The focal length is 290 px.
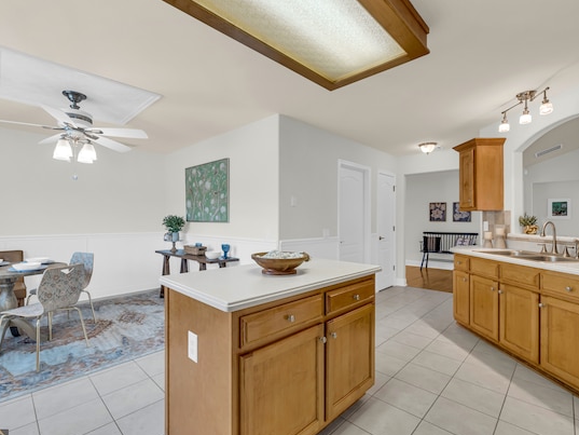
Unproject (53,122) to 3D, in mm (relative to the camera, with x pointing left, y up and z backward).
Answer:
(2918, 1170, -3494)

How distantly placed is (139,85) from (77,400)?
250cm

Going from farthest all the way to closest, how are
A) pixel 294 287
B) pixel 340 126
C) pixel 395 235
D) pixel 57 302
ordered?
1. pixel 395 235
2. pixel 340 126
3. pixel 57 302
4. pixel 294 287

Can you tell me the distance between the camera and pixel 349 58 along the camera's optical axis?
5.94 ft

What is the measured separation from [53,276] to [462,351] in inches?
151

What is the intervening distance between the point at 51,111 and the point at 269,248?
2.31m

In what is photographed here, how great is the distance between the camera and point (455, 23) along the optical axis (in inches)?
68.6

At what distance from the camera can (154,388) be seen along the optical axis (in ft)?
6.95

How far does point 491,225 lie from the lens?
3583 mm

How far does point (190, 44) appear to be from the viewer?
6.36 feet

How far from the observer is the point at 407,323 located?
3.48 metres

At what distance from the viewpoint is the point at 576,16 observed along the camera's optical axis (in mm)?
1703

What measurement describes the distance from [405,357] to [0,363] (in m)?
3.59

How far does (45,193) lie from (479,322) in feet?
18.9

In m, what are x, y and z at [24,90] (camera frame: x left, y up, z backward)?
(2.34, 1.12, -2.49)

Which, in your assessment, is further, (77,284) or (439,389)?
(77,284)

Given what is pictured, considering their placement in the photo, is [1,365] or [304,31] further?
[1,365]

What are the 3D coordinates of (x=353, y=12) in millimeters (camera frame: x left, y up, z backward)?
(-321, 1037, -1470)

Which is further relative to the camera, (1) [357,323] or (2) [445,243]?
(2) [445,243]

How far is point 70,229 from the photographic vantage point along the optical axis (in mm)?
4259

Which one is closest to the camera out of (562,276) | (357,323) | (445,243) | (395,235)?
(357,323)

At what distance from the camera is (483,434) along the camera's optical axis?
1.67 m

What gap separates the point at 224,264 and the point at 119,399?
1.74 meters
